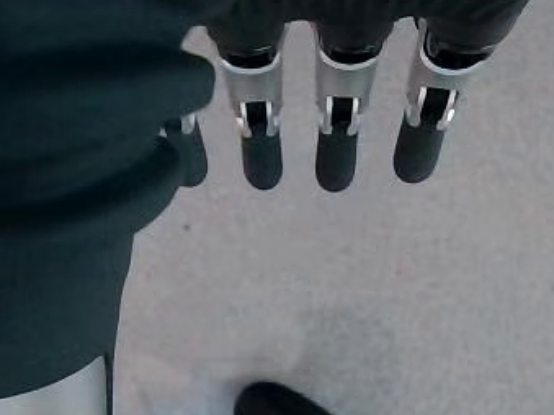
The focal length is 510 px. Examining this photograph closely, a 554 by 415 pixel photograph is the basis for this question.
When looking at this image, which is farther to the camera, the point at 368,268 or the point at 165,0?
the point at 368,268

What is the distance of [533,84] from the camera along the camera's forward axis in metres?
0.611

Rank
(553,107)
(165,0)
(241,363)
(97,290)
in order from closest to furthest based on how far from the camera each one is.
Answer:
(165,0) < (97,290) < (241,363) < (553,107)

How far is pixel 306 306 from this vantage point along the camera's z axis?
54.1 cm

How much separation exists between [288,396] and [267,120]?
1.233ft

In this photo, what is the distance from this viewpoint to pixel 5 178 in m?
0.069

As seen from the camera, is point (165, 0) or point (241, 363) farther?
point (241, 363)

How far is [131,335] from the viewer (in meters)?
0.539

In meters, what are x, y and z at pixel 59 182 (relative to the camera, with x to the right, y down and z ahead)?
(-0.030, -0.003, 0.072)

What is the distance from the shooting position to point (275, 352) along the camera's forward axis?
0.527 meters

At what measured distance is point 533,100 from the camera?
1.981 ft

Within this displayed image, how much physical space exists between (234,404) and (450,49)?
46.0 cm

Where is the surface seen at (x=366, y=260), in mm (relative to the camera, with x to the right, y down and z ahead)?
(97, 58, 554)

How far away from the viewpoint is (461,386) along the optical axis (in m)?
0.504

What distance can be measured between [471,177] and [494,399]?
0.787 feet

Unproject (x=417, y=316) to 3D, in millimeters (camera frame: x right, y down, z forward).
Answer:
(148, 114, 531)

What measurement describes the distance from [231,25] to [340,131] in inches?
3.27

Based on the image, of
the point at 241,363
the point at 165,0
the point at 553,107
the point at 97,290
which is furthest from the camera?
the point at 553,107

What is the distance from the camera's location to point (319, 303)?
541mm

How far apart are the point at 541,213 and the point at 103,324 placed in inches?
22.14

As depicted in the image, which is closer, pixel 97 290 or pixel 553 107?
pixel 97 290

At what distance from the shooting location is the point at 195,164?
0.193 metres
